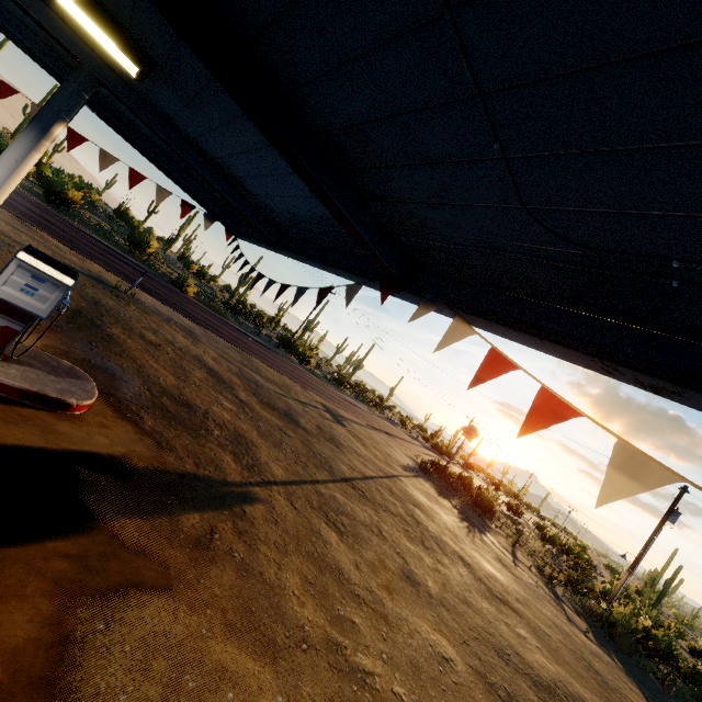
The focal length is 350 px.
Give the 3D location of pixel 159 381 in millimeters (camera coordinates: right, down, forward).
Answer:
(-4597, 724, 8430)

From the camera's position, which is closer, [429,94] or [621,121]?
[621,121]

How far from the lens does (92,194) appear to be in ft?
127

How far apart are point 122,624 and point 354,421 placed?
20560 millimetres

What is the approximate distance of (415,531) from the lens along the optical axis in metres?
11.1

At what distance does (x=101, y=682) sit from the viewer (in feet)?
8.87

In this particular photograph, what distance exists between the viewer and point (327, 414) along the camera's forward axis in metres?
19.1

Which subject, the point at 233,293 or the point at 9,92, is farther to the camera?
the point at 233,293

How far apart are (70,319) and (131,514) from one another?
5.97 metres

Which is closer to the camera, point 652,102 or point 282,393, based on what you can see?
point 652,102

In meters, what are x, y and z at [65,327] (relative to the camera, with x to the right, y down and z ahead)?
(-6.24, -0.51, 7.66)

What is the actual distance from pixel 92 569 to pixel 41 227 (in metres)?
14.8

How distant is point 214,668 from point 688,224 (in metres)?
4.86

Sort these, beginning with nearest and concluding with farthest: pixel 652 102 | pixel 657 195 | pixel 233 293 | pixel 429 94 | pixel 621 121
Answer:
pixel 652 102, pixel 621 121, pixel 657 195, pixel 429 94, pixel 233 293

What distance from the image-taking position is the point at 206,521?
5184 millimetres

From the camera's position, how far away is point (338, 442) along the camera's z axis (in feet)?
48.6

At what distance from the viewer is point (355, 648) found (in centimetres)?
484

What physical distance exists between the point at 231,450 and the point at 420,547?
6285mm

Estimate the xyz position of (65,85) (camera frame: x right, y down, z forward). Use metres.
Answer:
(-3.60, -3.35, 4.42)

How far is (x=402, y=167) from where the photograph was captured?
2.36m

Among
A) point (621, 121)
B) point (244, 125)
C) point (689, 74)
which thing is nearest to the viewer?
point (689, 74)

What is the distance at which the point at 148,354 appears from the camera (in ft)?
30.8

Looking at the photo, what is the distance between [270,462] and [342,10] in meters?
8.39
